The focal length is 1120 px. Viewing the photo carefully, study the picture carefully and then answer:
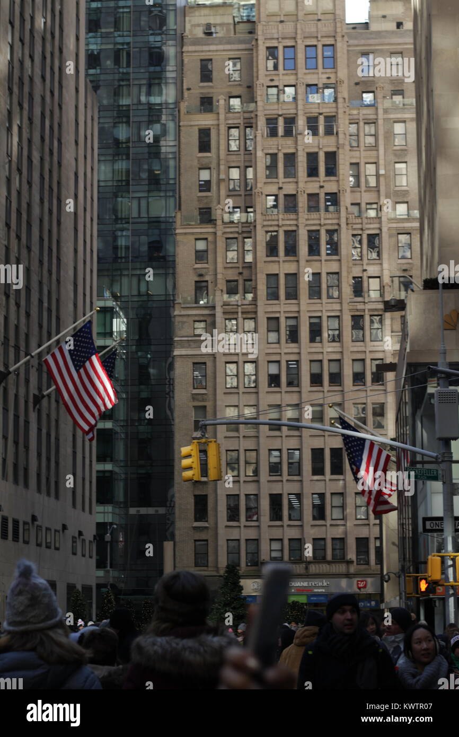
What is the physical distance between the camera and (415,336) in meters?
39.1

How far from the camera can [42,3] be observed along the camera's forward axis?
64750 mm

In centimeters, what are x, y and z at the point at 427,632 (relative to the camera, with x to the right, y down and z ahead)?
(168, 224, 952)

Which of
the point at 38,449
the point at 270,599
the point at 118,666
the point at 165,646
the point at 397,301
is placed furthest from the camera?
the point at 38,449

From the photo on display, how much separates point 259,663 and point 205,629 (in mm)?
2813

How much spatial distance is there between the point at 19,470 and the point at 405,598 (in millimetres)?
20575

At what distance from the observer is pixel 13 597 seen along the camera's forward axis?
574cm

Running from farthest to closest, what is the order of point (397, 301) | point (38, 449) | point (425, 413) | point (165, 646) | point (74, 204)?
point (74, 204) → point (38, 449) → point (397, 301) → point (425, 413) → point (165, 646)

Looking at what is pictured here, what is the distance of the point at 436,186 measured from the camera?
41.2 metres

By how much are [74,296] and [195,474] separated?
42.2 m

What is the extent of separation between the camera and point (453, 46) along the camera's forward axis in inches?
1646

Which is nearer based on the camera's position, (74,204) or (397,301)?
(397,301)

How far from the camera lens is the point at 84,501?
236 feet

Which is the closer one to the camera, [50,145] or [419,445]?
[419,445]

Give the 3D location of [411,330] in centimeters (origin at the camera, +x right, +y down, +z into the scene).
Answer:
(630, -133, 3894)

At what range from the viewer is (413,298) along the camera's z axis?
3925cm

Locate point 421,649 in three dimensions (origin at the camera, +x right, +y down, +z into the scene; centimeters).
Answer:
(161, 236, 941)

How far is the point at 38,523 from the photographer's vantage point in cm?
5856

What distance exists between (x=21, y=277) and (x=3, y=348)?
468 centimetres

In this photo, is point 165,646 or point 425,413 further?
point 425,413

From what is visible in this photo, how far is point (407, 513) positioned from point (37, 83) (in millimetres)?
32170

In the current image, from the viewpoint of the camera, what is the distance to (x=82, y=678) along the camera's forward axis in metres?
5.53
